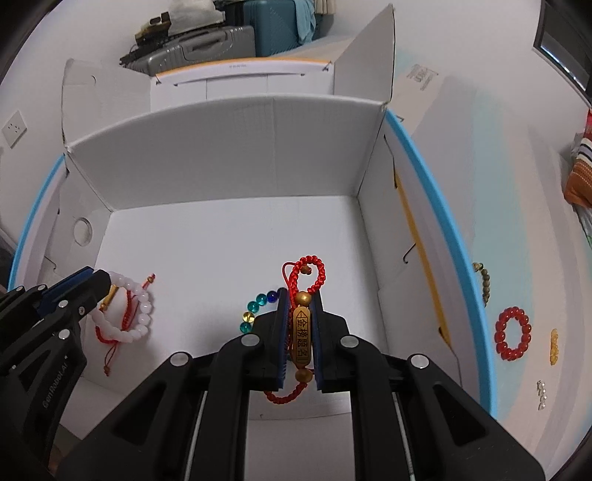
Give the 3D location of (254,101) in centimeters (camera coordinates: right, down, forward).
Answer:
(-3.7, -10.8, 14.9)

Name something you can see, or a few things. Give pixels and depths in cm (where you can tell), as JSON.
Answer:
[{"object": "red cord bracelet", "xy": [302, 332]}, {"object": "open white box", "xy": [229, 236], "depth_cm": 22.1}]

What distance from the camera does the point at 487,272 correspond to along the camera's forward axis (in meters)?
0.215

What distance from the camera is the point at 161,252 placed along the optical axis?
0.207 meters

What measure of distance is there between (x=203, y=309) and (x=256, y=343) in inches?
5.21

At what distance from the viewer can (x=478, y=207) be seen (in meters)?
0.276

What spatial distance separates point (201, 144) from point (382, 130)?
0.517ft

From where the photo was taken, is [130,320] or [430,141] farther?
[430,141]

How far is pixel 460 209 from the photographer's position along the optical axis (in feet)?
0.874

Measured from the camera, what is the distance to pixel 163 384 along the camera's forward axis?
0.051m

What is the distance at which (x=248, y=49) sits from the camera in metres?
0.590

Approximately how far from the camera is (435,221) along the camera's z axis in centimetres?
11.1

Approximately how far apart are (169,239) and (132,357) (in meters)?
0.132

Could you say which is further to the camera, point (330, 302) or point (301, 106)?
point (330, 302)

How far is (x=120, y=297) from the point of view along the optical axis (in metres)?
0.177

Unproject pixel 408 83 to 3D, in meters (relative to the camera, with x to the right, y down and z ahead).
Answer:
(0.345, -0.511, 0.549)

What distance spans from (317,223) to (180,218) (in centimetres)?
15.3

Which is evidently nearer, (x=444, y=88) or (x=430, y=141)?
(x=430, y=141)
